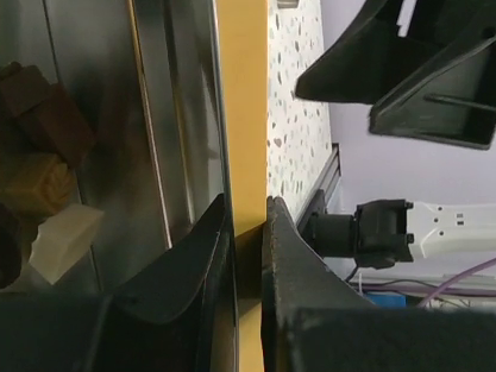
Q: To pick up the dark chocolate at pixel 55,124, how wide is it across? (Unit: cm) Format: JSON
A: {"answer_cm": 2.3}
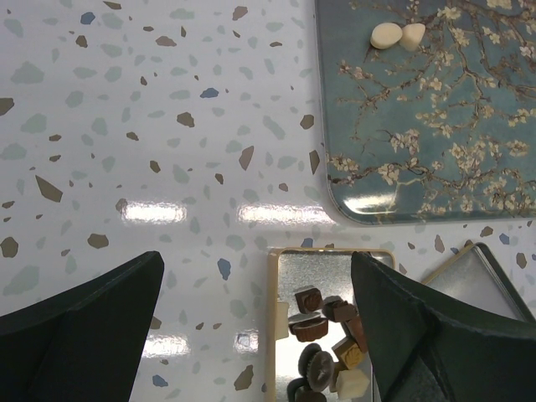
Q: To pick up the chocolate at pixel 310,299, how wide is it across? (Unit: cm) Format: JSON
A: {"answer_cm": 2.6}
